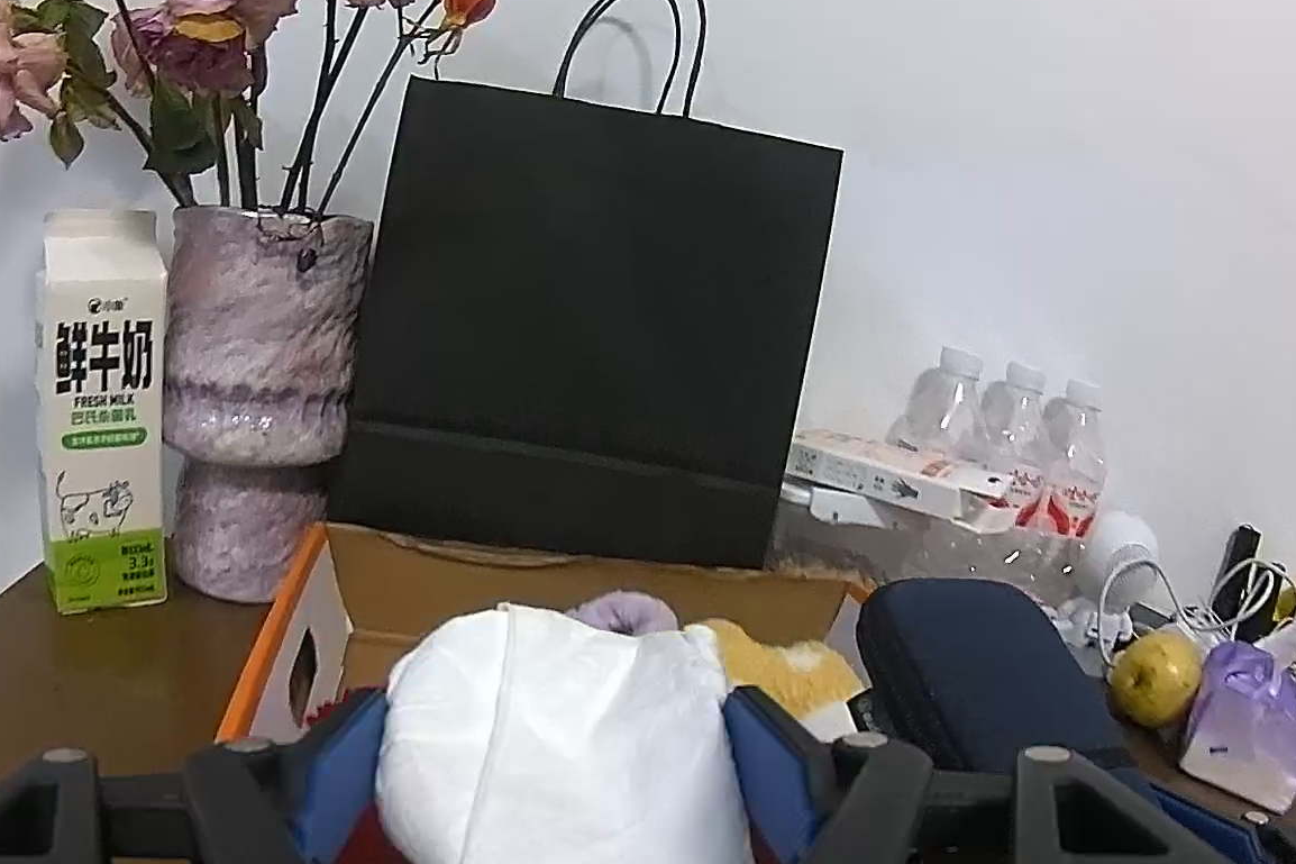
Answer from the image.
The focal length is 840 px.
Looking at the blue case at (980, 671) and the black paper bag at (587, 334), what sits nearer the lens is the blue case.
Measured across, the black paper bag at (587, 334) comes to 252 mm.
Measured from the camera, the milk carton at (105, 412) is 420 mm away.
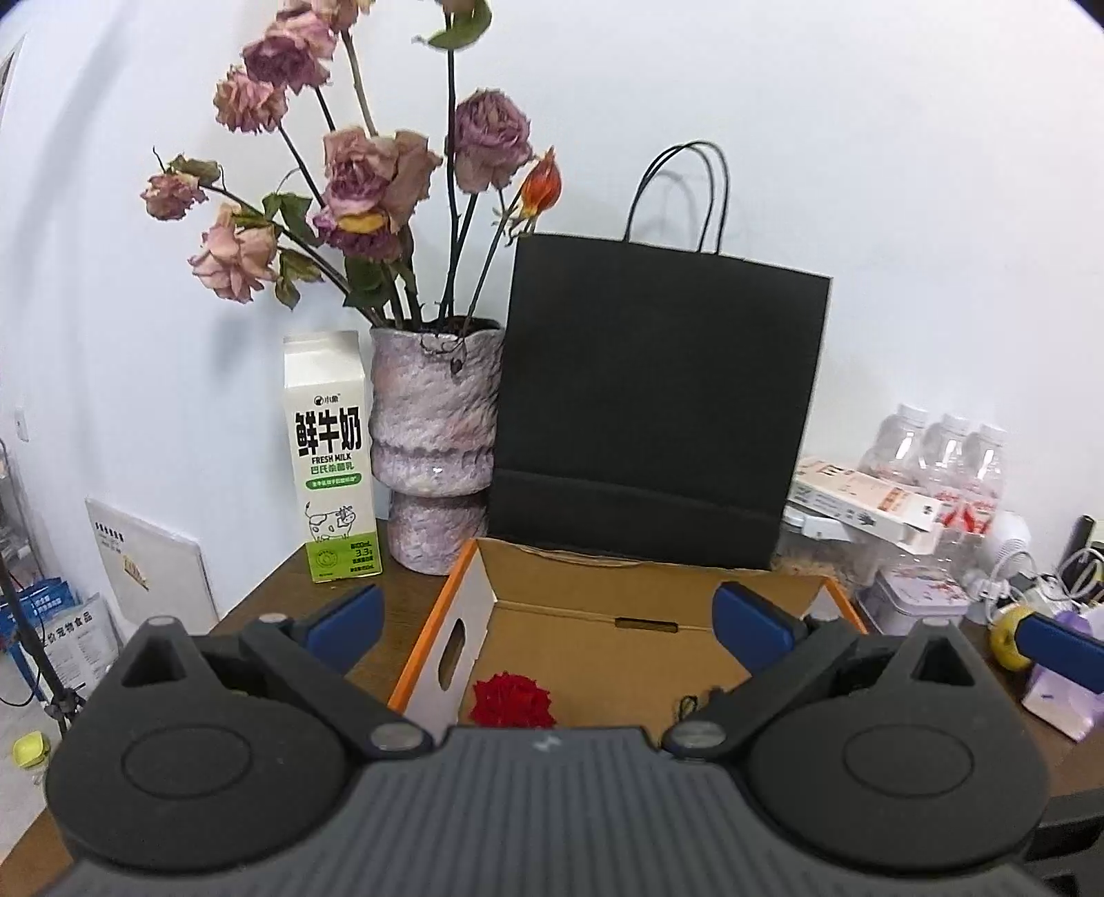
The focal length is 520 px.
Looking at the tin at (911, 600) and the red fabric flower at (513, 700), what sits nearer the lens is the red fabric flower.
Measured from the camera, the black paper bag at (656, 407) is 402 mm away.
